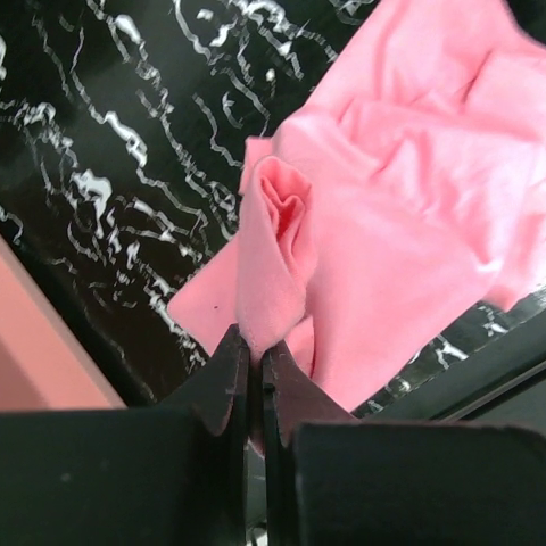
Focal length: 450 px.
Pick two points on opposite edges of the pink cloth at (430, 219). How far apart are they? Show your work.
Physical size: about 20.0 cm
Edge pixels: (308, 100), (515, 301)
Size in the image = sqrt((515 - 308)^2 + (301 - 100)^2) = 289 px
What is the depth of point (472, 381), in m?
0.339
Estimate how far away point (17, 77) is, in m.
0.374
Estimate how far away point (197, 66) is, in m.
0.338
